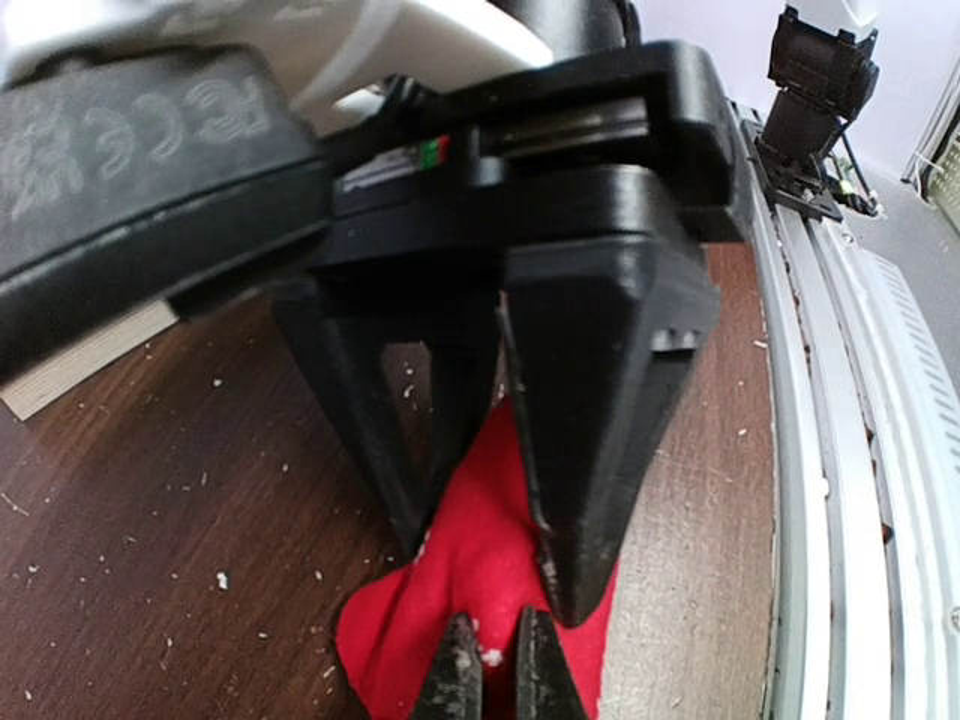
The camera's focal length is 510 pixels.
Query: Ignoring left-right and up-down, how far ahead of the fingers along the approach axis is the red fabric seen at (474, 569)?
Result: 5 millimetres
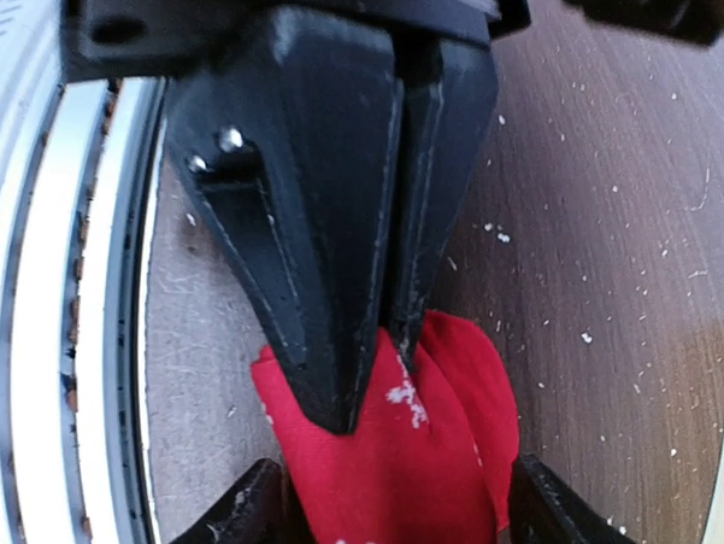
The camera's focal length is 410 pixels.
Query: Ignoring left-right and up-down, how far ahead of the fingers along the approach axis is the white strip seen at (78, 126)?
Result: 73 millimetres
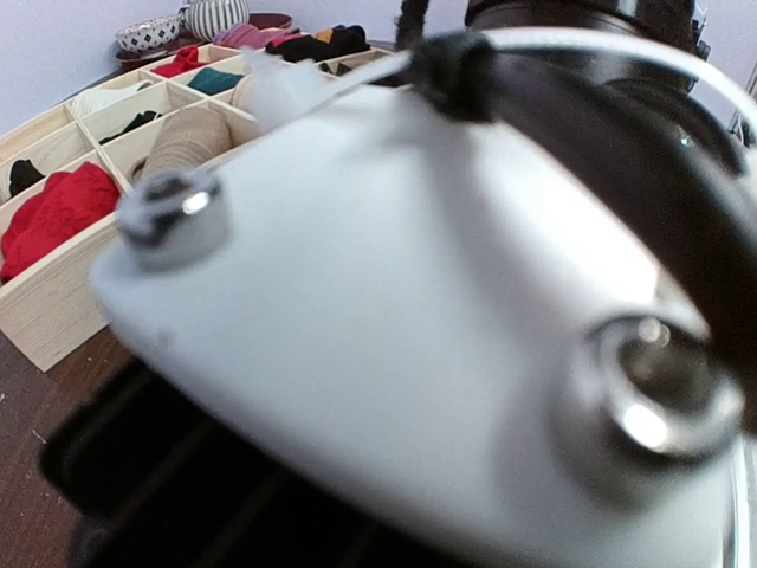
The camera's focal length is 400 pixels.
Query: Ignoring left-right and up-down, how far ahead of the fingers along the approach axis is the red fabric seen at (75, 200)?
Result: 100 millimetres
